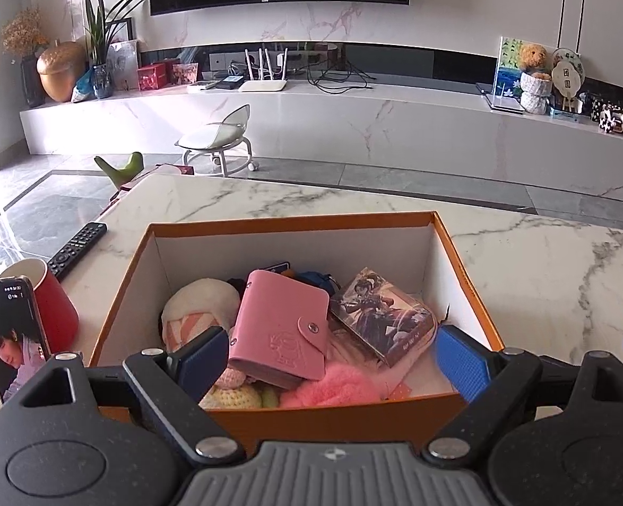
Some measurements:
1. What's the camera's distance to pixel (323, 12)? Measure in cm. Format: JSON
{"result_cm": 151.2}
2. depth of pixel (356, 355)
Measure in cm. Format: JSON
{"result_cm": 33.4}
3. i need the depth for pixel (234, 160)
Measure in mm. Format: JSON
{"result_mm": 1635}
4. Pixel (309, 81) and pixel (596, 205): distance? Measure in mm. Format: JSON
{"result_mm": 1397}
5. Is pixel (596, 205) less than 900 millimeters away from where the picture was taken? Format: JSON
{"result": false}
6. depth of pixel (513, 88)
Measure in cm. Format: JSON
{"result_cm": 147.8}
